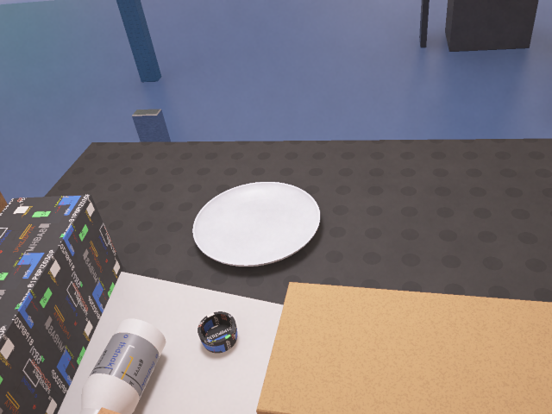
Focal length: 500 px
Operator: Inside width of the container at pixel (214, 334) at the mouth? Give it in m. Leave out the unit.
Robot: 0.030
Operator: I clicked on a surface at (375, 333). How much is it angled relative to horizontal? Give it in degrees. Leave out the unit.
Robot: 0
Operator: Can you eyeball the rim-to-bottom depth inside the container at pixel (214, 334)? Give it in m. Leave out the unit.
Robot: 0.015
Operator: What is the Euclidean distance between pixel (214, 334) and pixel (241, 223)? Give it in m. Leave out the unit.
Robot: 0.160
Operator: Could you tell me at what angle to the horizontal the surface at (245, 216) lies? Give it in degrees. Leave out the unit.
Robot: 0
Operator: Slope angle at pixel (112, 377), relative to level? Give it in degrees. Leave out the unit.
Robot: 19
